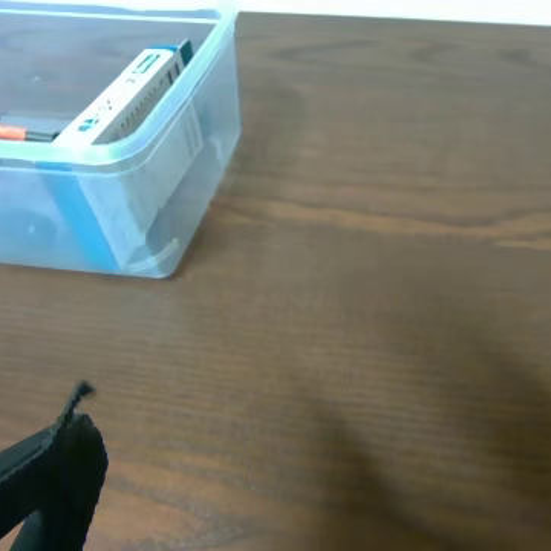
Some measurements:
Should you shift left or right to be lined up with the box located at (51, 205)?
left
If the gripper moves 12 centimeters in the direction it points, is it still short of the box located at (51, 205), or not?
yep
